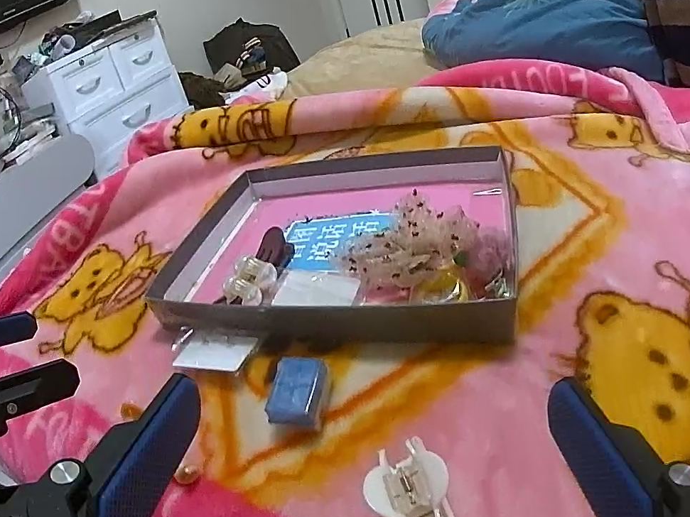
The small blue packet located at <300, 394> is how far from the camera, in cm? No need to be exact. 25 centimetres.
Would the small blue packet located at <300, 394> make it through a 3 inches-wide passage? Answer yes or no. Yes.
